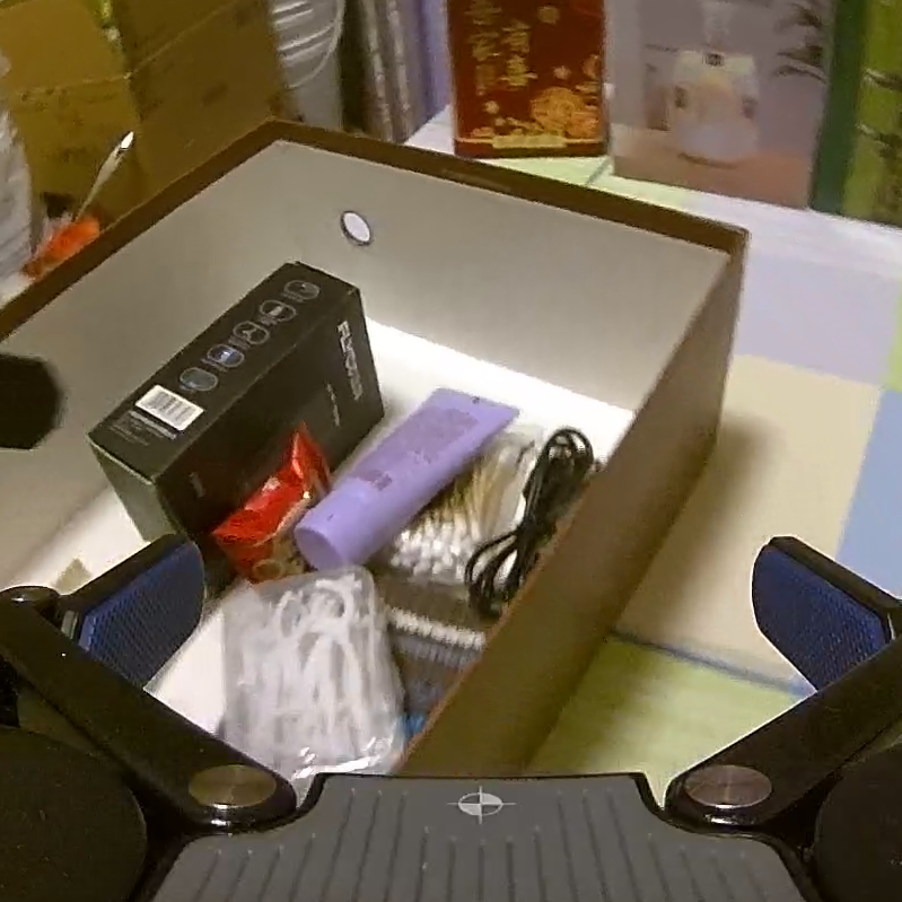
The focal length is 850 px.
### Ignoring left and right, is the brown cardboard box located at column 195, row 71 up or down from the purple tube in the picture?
Up.

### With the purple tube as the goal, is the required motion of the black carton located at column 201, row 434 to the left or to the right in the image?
Right.

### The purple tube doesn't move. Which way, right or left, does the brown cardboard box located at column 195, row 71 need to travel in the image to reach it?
Right.

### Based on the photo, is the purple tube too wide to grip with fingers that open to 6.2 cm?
No.

